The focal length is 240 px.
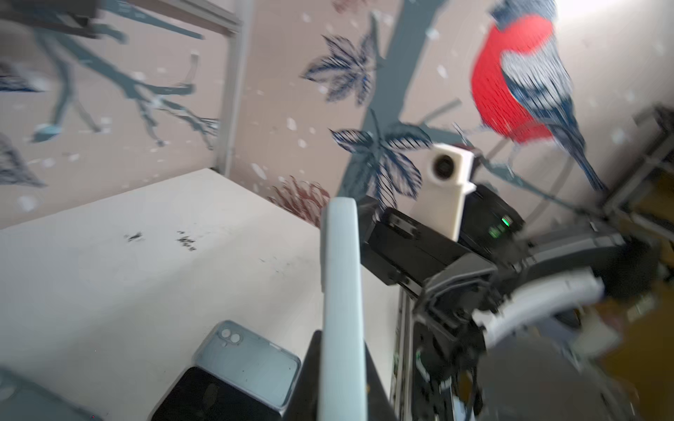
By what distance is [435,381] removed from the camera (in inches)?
17.02

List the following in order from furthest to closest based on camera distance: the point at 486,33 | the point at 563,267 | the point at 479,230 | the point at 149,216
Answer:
1. the point at 149,216
2. the point at 486,33
3. the point at 563,267
4. the point at 479,230

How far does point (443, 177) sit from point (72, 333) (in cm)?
50.6

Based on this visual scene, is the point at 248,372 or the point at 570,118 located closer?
the point at 248,372

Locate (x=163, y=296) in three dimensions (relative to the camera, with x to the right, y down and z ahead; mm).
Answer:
(-295, 146, 406)

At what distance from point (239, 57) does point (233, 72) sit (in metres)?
0.044

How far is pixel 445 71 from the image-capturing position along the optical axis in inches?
21.28

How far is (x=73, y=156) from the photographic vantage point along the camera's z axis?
0.472m

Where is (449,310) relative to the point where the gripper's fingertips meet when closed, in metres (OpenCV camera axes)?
(0.092, 0.028, 0.096)

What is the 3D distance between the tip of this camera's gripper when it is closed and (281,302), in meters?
0.421

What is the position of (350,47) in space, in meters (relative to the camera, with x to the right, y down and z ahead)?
(0.037, -0.366, 0.590)

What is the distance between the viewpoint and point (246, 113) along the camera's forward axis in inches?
29.78

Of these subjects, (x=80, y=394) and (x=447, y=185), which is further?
(x=80, y=394)

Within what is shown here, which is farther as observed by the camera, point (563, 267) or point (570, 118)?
point (570, 118)

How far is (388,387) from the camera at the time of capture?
415 mm

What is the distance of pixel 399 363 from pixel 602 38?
701 millimetres

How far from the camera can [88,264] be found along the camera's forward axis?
40.5 cm

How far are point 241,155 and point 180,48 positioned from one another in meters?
0.317

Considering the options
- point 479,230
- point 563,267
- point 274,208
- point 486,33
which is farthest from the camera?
point 274,208

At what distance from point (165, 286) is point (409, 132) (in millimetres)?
612

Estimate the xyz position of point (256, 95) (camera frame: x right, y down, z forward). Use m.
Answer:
(-0.242, -0.313, 0.723)

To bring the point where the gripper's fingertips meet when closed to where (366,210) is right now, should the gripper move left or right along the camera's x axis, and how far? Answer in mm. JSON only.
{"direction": "right", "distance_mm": 33}

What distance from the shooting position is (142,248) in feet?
1.524

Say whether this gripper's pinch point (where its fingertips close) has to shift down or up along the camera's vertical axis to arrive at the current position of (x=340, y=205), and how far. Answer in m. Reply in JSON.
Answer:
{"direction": "up", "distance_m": 0.051}

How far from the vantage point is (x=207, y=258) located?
0.500 m

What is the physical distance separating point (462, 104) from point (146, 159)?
0.793 m

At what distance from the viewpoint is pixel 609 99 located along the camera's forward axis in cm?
48.2
